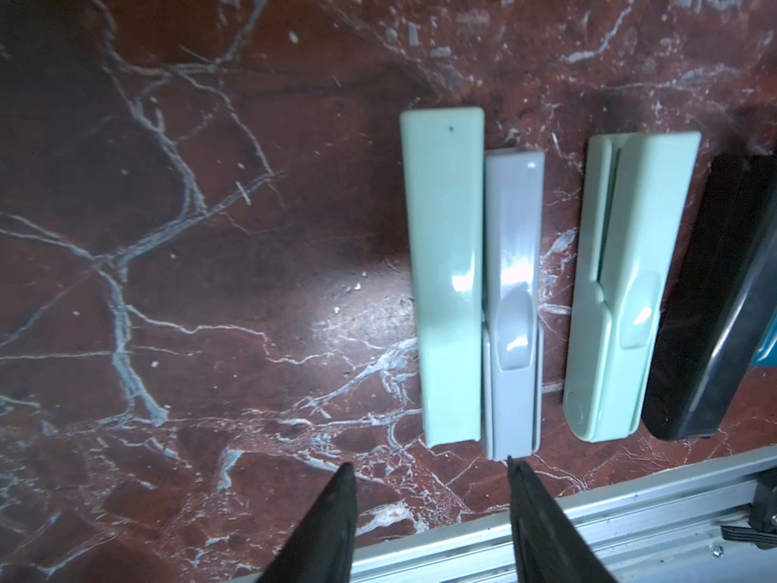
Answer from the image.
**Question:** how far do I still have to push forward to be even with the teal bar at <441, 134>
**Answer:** 2.1in

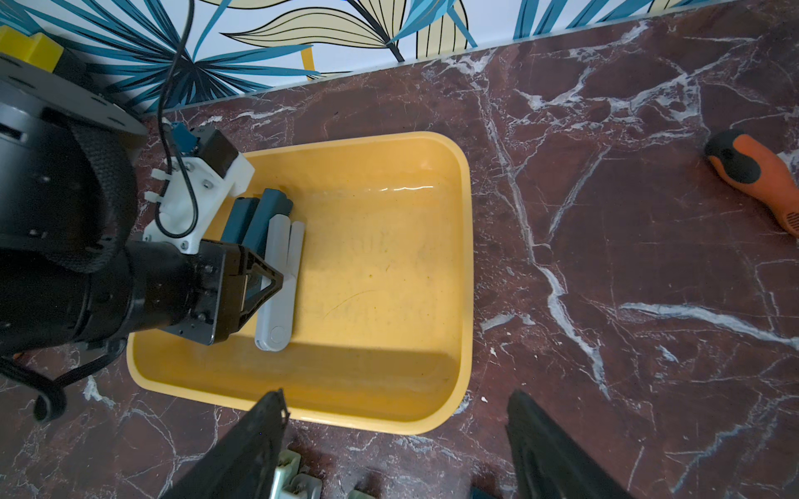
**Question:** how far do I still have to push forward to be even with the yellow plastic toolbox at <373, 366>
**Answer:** 5.7in

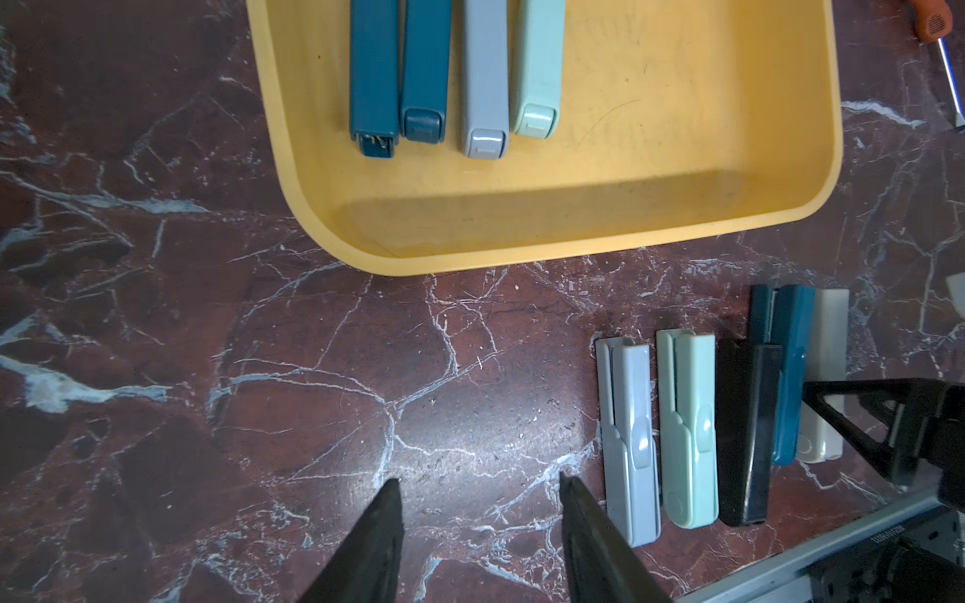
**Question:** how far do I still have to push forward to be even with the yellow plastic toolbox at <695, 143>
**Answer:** 9.8in

